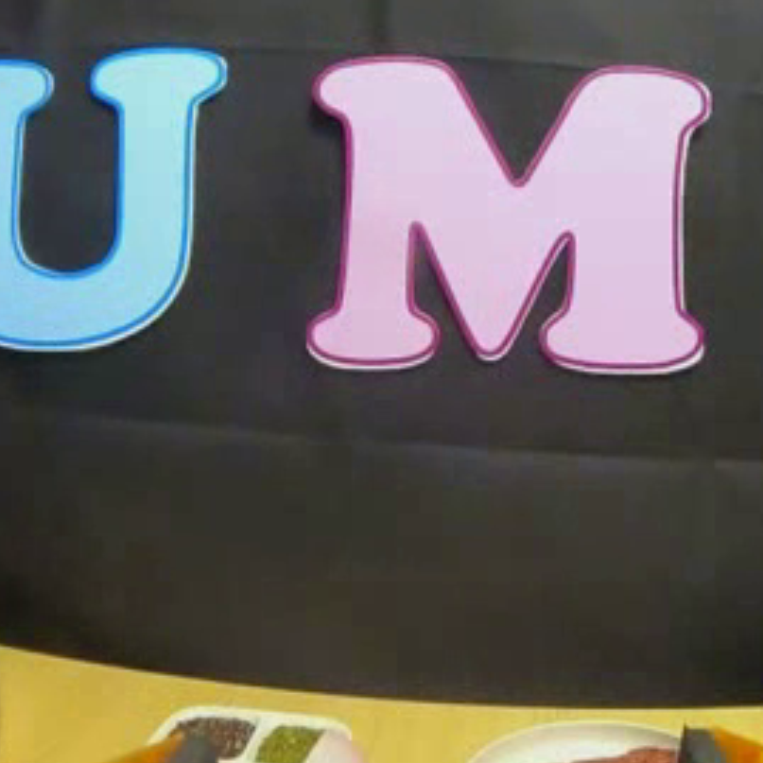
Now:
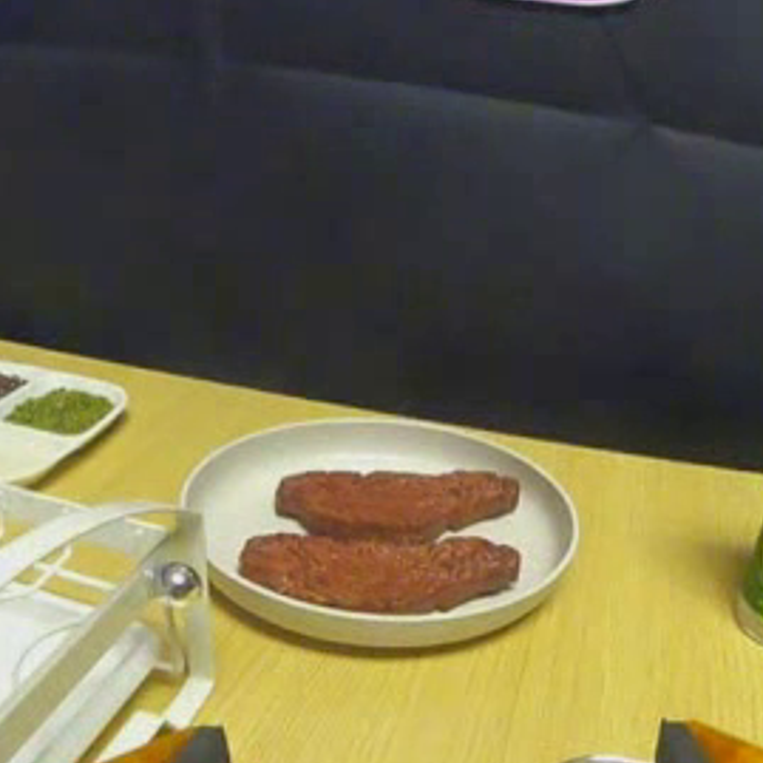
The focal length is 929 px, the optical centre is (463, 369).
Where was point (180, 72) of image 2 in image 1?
[322, 449]
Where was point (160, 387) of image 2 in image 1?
[353, 711]
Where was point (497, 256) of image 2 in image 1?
[605, 572]
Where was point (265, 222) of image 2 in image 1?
[413, 564]
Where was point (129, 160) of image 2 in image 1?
[286, 518]
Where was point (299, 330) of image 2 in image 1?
[448, 645]
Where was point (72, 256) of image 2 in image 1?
[238, 599]
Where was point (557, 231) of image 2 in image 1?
[649, 547]
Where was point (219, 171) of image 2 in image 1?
[370, 525]
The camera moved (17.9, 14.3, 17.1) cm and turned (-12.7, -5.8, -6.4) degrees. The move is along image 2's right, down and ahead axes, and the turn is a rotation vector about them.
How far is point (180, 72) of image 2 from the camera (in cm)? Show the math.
Same point in image 1: (322, 449)
Lens distortion: too large to triangulate
Depth ≈ 64.9 cm
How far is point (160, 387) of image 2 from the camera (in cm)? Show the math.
Same point in image 1: (353, 711)
Lens distortion: too large to triangulate
Depth ≈ 64.1 cm
